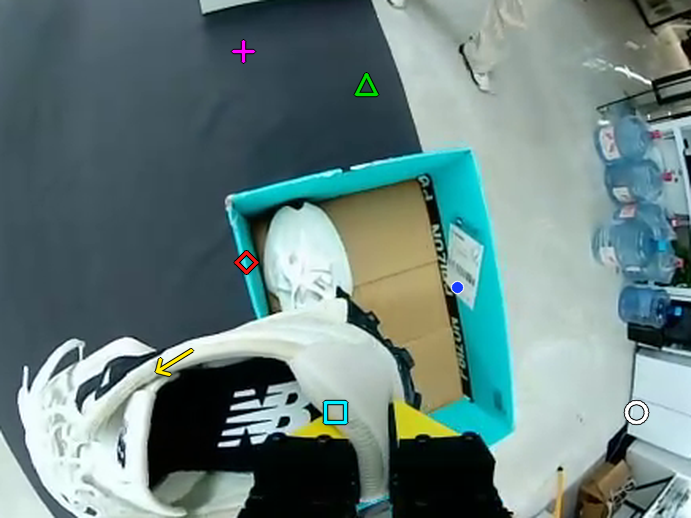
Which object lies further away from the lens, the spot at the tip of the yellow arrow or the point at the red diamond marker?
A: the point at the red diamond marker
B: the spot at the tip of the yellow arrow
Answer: A: the point at the red diamond marker
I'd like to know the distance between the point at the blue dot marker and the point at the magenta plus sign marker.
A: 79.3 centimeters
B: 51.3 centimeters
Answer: B: 51.3 centimeters
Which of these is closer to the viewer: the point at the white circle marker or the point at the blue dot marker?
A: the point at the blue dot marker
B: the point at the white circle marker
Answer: A: the point at the blue dot marker
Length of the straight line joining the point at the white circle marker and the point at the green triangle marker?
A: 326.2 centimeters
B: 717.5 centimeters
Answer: A: 326.2 centimeters
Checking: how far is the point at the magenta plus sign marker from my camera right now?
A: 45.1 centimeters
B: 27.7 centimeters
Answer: A: 45.1 centimeters
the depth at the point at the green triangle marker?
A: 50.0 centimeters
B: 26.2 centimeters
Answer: A: 50.0 centimeters
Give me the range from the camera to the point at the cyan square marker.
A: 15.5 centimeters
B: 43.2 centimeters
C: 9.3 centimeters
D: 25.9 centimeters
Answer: C: 9.3 centimeters
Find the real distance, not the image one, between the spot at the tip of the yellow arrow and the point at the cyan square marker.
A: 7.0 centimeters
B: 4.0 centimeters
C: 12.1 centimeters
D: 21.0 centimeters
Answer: A: 7.0 centimeters
